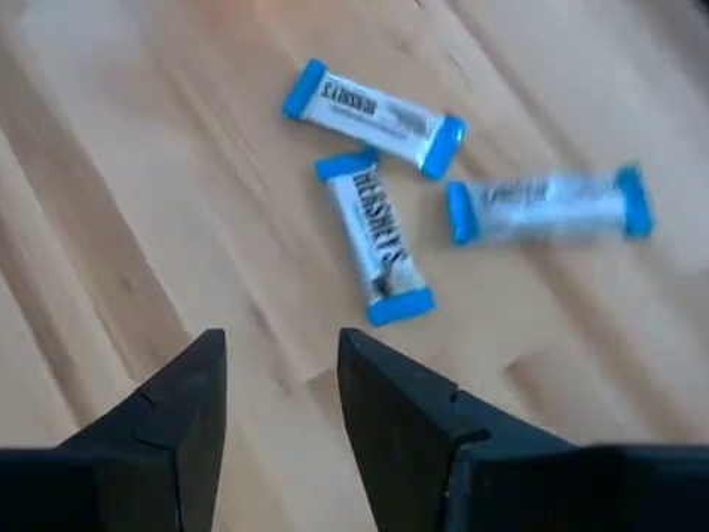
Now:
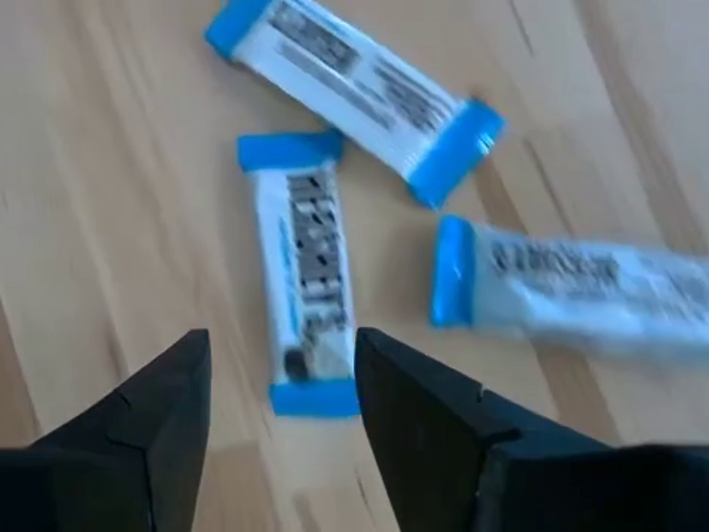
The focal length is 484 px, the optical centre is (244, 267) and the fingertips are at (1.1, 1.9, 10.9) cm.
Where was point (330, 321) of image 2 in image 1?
[396, 255]
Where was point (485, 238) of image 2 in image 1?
[473, 188]
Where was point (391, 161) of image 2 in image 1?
[409, 157]
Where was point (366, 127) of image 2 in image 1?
[391, 141]
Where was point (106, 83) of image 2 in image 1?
[220, 149]
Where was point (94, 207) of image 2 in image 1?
[225, 224]
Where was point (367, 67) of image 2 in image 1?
[384, 109]
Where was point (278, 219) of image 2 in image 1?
[353, 203]
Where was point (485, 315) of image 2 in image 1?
[486, 230]
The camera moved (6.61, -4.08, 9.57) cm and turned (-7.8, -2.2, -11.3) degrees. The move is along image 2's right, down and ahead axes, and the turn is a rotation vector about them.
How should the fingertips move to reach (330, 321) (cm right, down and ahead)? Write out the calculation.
Match in image 1: (396, 255)
Lens distortion: small
Corrected for the turn = (396, 255) rotated by (7.8, 2.2, 11.3) degrees = (424, 221)
Parallax in y = 221 - 321 = -100 px
Pixels from centre = 221 - 267 = -46 px
Depth = (focal length × move down - pixels from centre × move ahead) / parallax = (484 × (-4.08) - (-46) × 9.57) / (-100) = (-1974.72 - (-440.22)) / (-100) = -1534.5 / (-100) = 15.3 cm
Right of the camera = (x - centre x) × depth / focal length = (330 - 244) × 15.3 / 484 = 2.7 cm
Down from the camera = (y - centre y) × depth / focal length = (321 - 267) × 15.3 / 484 = 1.7 cm
From the fingertips = (right, down, depth) - fingertips = (2.7, 1.7, 15.3) - (1.1, 1.9, 10.9) = (1.6, -0.2, 4.4) cm
Between the fingers? no
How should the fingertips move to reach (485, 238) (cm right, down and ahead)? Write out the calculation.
Match in image 1: (473, 188)
Lens distortion: small
Corrected for the turn = (473, 188) rotated by (7.8, 2.2, 11.3) degrees = (521, 168)
Parallax in y = 168 - 238 = -70 px
Pixels from centre = 168 - 267 = -99 px
Depth = (focal length × move down - pixels from centre × move ahead) / parallax = (484 × (-4.08) - (-99) × 9.57) / (-70) = (-1974.72 - (-947.43)) / (-70) = -1027.29 / (-70) = 14.7 cm
Right of the camera = (x - centre x) × depth / focal length = (485 - 244) × 14.7 / 484 = 7.3 cm
Down from the camera = (y - centre y) × depth / focal length = (238 - 267) × 14.7 / 484 = -0.9 cm
From the fingertips = (right, down, depth) - fingertips = (7.3, -0.9, 14.7) - (1.1, 1.9, 10.9) = (6.2, -2.8, 3.8) cm
Between the fingers? no
